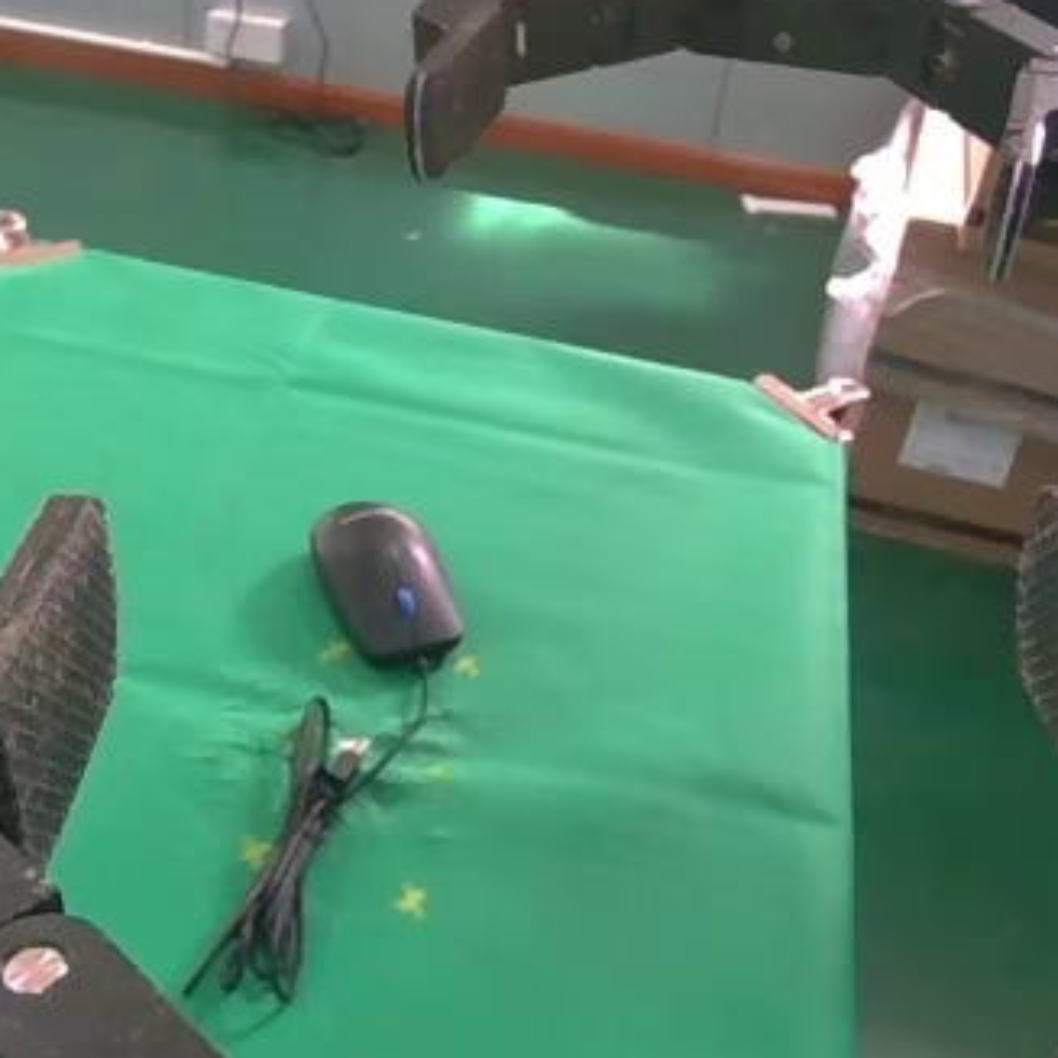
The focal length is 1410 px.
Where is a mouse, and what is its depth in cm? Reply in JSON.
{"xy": [393, 580], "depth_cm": 69.8}
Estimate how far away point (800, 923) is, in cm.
57.0
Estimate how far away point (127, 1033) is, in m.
0.082
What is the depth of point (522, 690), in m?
0.674
